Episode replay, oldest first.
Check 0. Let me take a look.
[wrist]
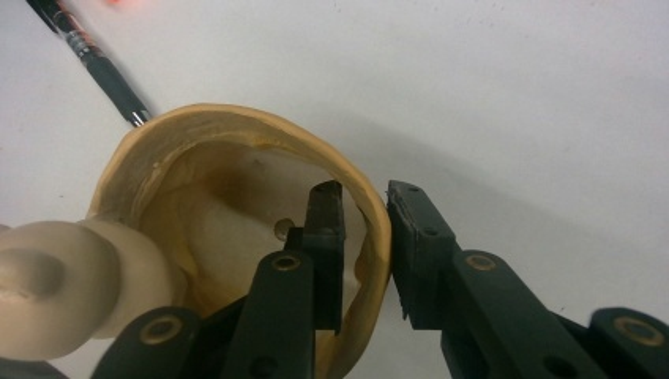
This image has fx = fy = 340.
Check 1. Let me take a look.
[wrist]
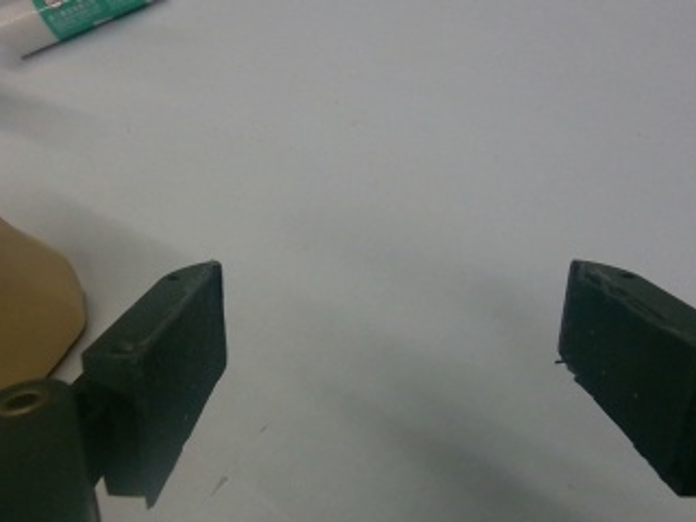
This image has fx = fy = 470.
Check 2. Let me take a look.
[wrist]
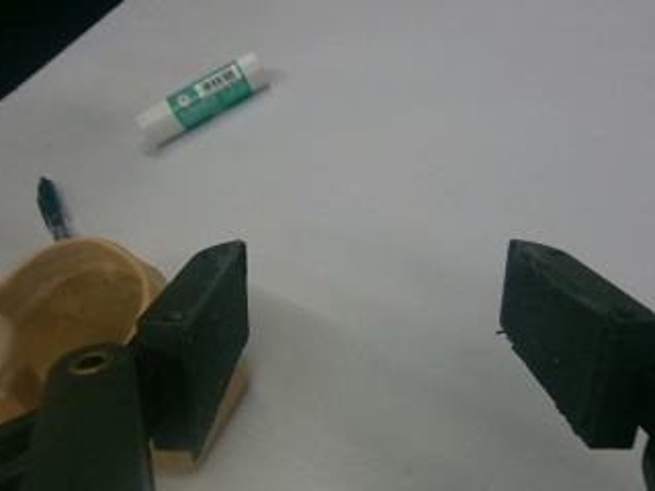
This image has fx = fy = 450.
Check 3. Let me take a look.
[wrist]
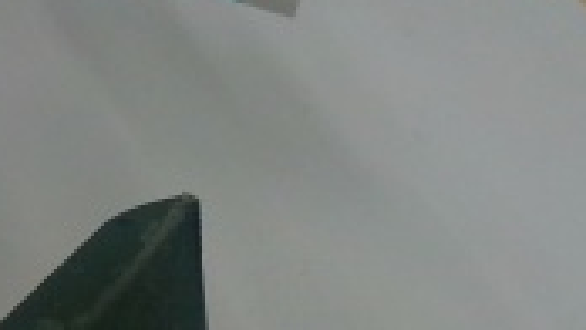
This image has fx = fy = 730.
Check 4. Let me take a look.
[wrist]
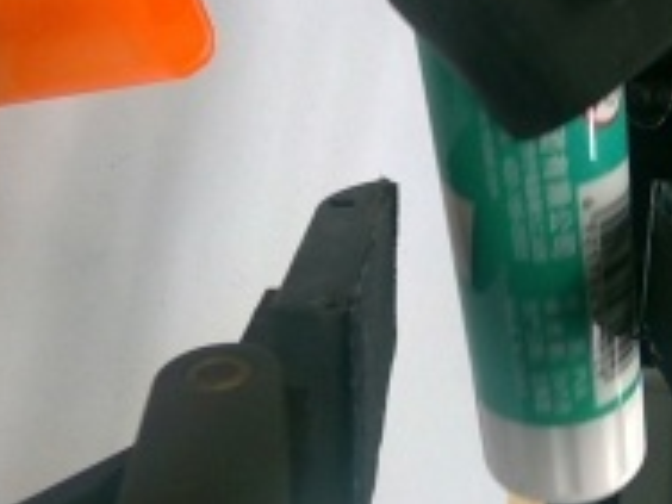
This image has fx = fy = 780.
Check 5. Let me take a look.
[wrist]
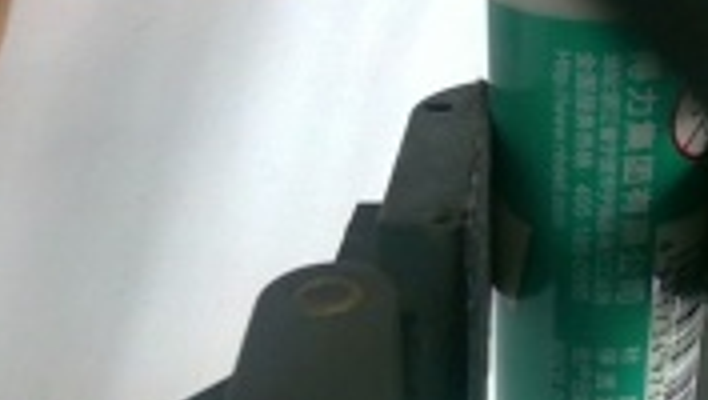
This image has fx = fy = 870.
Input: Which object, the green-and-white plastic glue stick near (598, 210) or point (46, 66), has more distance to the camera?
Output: Point (46, 66), by depth.
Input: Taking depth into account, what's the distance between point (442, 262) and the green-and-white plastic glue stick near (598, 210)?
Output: Somewhere around 19 millimeters.
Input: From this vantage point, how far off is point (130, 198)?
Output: 245 millimeters, roughly.
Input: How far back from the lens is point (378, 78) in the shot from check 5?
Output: It's roughly 312 millimeters from the lens.
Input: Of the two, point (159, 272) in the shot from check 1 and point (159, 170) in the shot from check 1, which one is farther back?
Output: Point (159, 170) in the shot from check 1 is the farther one.
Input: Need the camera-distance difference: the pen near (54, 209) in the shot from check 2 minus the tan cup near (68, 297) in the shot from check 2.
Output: 136 millimeters more distance.
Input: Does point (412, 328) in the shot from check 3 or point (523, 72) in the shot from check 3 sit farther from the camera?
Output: The more distant is point (523, 72) in the shot from check 3.
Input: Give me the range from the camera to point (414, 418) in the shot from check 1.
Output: Depth: 136 millimeters.
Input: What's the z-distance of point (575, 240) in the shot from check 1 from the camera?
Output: It's roughly 158 millimeters from the lens.
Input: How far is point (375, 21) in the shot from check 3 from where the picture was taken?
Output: About 343 millimeters.
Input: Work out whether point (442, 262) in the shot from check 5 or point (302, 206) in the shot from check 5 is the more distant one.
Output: It's point (302, 206) in the shot from check 5.
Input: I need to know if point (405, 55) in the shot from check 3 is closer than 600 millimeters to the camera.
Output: Yes
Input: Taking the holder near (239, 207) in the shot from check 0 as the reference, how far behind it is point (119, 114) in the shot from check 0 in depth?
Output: The gap is 39 millimeters.
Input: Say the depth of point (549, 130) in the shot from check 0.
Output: 140 millimeters.
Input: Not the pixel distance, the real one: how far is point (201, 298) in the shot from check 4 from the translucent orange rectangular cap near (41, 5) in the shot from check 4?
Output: Roughly 175 millimeters.
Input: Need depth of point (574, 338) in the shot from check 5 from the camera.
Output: That's 90 millimeters.
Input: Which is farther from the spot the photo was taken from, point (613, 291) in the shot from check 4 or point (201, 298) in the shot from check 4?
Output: Probably point (201, 298) in the shot from check 4.
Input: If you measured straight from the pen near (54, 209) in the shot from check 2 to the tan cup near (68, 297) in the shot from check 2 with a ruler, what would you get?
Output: I'd say 168 millimeters.
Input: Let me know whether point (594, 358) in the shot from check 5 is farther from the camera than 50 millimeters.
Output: Yes
